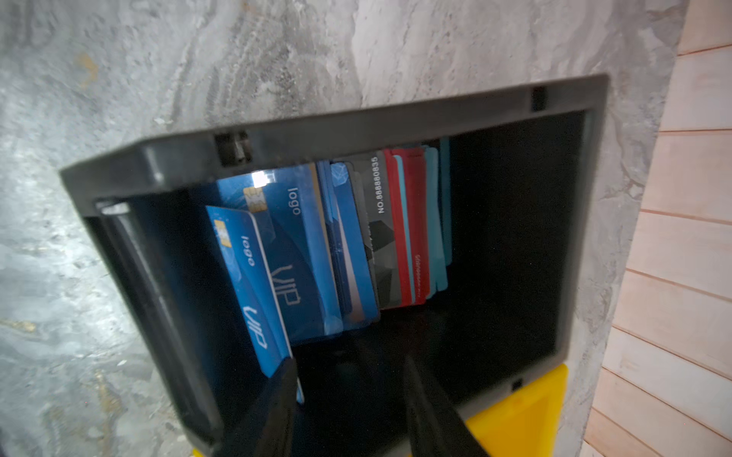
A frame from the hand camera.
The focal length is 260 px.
Straight-line distance, the surface at (x=119, y=53) to the surface at (x=631, y=305)? Answer in millimetres. A rough figure will do.
Answer:
About 508 millimetres
Depth to the black bin at (x=357, y=130), please. Answer in millimetres. A rough figure will do.
Answer:
About 62 millimetres
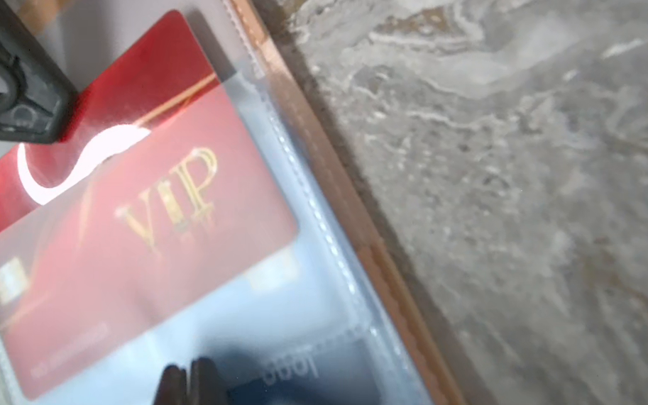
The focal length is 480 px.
Straight-line distance, the half-out red VIP card at (x=160, y=201) to the surface at (x=85, y=187)? Answer in millimetres. A rough figure will do.
Answer:
About 22 millimetres
Depth to the half-out red VIP card at (x=160, y=201), please. Answer in millimetres. A rough figure will do.
Answer:
About 99 millimetres
